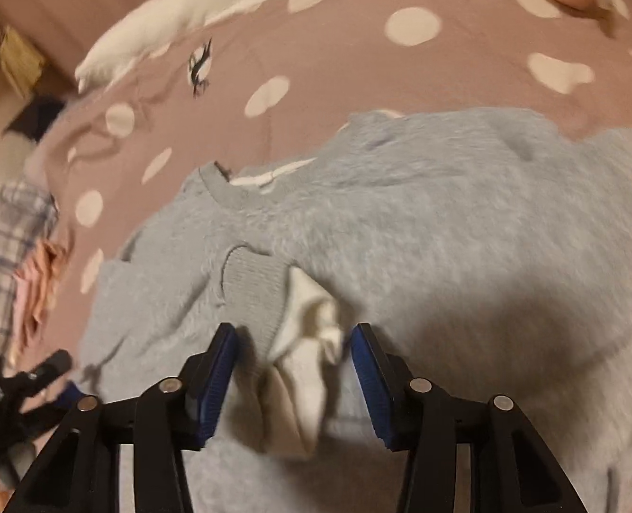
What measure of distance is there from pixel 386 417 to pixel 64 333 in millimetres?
434

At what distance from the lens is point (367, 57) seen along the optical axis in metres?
0.257

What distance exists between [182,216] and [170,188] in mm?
88

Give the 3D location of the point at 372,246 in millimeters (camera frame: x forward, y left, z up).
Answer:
(142, -28, 5)

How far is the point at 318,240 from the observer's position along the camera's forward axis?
0.153 metres

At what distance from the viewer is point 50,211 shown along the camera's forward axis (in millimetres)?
649

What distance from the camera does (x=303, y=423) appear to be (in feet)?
0.345

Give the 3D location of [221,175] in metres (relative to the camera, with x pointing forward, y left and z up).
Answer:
(0.241, 0.082, 0.072)

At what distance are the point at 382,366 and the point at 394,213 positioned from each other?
0.079 meters

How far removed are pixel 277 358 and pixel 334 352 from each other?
2.4 centimetres

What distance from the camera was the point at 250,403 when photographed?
0.115 metres

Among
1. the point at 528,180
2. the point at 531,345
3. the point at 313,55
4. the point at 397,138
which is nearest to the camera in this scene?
the point at 531,345

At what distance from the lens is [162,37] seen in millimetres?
411

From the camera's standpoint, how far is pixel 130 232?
311 mm

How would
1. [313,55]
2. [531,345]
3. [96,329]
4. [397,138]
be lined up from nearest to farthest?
[531,345] → [397,138] → [96,329] → [313,55]

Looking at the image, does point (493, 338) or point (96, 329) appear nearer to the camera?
point (493, 338)

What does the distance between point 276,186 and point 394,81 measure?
0.488 ft

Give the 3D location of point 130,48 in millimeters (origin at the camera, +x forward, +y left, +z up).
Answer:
(404, 381, 446)

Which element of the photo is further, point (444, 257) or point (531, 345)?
point (444, 257)

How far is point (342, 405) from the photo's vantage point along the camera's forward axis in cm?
11.2

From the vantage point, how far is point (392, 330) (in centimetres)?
12.0

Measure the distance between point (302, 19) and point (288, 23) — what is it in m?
0.022

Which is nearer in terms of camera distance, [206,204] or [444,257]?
[444,257]
